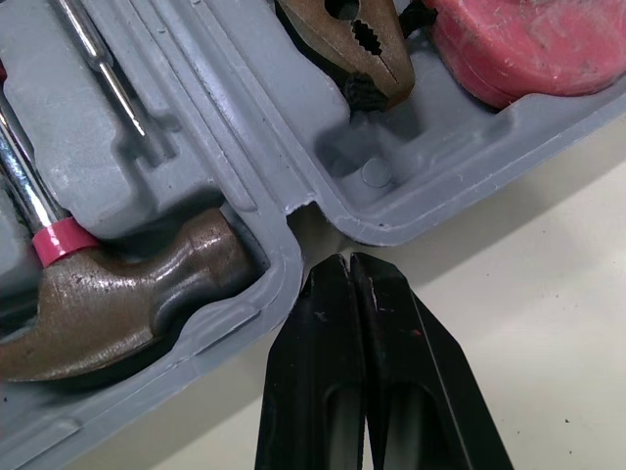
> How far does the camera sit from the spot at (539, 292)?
The distance from the camera to the spot at (539, 292) is 98 mm.
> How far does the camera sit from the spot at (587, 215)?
The distance from the camera to the spot at (587, 215) is 99 mm.
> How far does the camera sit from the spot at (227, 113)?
The distance from the camera to the spot at (227, 113) is 92 mm.
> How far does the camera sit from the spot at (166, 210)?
The distance from the camera to the spot at (166, 210) is 92 mm.
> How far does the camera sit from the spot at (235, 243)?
The distance from the camera to the spot at (235, 243) is 87 mm.
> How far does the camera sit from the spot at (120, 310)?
The distance from the camera to the spot at (120, 310) is 87 mm.
